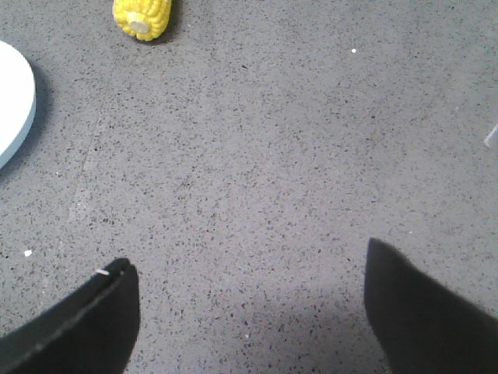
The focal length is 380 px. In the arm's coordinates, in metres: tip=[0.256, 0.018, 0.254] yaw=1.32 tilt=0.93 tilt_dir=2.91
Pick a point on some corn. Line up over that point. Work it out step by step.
Corn: at (142, 19)
Spot straight below the gripper: (264, 355)
Gap right in the picture ≈ -0.100 m
Gap up in the picture ≈ 0.276 m
Picture right, in the arm's axes = (cos(yaw), sin(yaw)) = (cos(1.32), sin(1.32)) = (0.248, 0.969)
Picture up, in the arm's axes = (-sin(yaw), cos(yaw)) = (-0.969, 0.248)
Move = gap right · picture right + gap up · picture up = -0.100 · (0.248, 0.969) + 0.276 · (-0.969, 0.248) = (-0.292, -0.028) m
New position = tip + move = (0.256, 0.018) + (-0.292, -0.028) = (-0.036, -0.010) m
Distance to move = √((-0.292)² + (-0.028)²) = 0.293 m
Lined up to begin with (within 0.02 m)? 0.293 ≥ 0.02, so no
